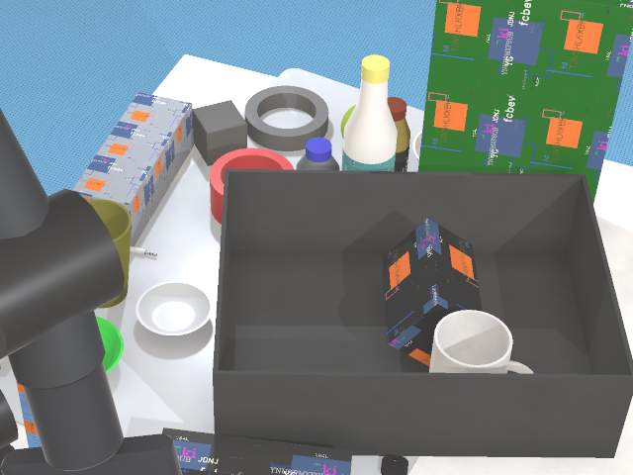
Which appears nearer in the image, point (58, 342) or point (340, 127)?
point (58, 342)

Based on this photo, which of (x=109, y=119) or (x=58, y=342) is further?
(x=109, y=119)

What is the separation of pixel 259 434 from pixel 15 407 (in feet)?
0.85

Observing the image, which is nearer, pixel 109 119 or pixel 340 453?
pixel 340 453

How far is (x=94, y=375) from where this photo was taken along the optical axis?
87.8cm

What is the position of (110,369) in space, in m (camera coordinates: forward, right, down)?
(1.358, -0.213, 0.137)

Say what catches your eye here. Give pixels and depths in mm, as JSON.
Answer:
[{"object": "box", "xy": [426, 286], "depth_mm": 1355}, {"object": "bowl", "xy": [174, 308], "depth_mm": 1446}]

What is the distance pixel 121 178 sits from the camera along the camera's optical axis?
150.6 cm

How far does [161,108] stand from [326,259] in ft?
0.95

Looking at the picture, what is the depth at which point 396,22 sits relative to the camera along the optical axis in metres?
3.38

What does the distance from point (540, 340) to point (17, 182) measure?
0.76 meters

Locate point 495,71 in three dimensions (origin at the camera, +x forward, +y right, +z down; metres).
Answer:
(1.424, 0.194, -0.180)

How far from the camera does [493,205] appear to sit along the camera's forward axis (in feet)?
4.86

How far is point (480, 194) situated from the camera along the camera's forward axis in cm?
146.9

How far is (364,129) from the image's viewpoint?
144.4 centimetres

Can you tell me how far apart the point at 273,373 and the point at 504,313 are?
0.34 m

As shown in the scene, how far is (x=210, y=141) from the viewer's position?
1.61 m

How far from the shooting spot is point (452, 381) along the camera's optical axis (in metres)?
1.24
